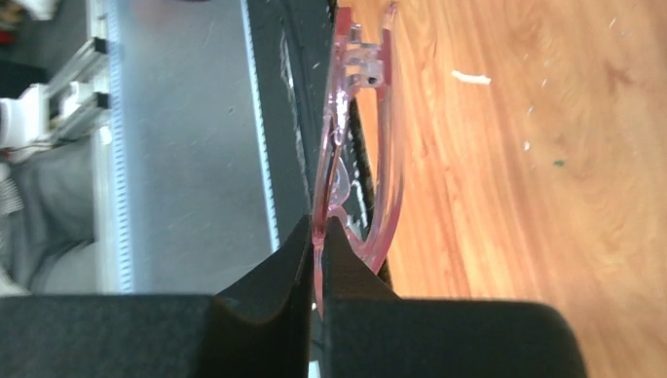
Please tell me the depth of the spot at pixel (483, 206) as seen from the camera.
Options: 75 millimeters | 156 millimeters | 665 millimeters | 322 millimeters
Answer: 322 millimeters
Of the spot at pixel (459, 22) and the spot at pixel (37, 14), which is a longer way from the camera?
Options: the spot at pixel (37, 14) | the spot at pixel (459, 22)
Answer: the spot at pixel (37, 14)
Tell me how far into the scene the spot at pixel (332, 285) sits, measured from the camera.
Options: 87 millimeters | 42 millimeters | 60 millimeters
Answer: 87 millimeters
